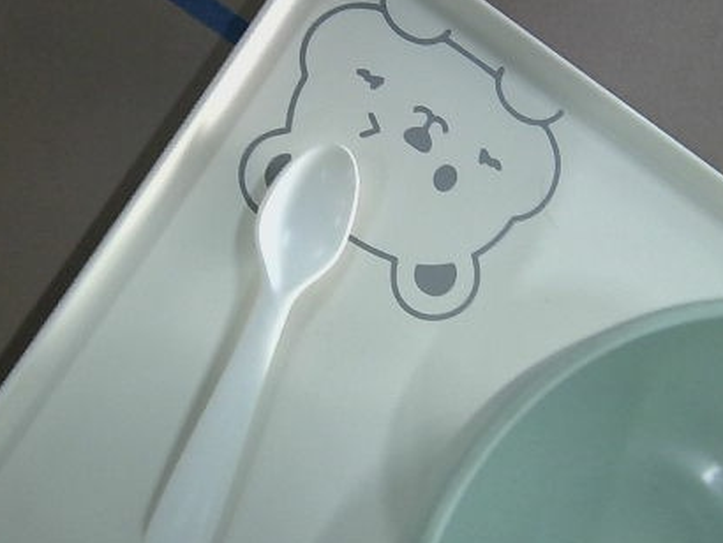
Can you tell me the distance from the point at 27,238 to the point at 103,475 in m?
0.085

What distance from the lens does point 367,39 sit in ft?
0.980

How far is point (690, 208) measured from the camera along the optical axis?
334 mm

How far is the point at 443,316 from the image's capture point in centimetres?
31.0

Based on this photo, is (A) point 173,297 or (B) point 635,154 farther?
(B) point 635,154

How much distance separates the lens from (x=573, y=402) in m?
0.195

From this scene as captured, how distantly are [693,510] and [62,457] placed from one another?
0.195 meters

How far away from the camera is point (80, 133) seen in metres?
0.278

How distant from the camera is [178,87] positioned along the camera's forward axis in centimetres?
28.5

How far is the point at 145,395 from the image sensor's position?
0.284m

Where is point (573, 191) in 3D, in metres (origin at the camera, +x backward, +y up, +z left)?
(-0.322, 0.031, -0.082)

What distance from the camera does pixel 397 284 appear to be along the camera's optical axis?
306 millimetres

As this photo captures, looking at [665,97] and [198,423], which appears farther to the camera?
[665,97]

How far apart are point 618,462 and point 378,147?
14.5 centimetres

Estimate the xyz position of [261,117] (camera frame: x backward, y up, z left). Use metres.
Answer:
(-0.290, 0.055, 0.036)

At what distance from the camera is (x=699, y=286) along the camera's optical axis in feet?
1.105

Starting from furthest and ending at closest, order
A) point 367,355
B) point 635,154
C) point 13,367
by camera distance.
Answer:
point 635,154 > point 367,355 > point 13,367

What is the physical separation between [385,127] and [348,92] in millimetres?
19

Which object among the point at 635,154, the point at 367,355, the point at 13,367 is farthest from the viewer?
the point at 635,154

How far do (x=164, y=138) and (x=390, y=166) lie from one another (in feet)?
0.271

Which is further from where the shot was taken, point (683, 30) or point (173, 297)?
point (683, 30)

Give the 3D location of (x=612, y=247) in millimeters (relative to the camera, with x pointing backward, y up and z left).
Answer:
(-327, 10, -98)

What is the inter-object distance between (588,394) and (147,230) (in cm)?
15.7
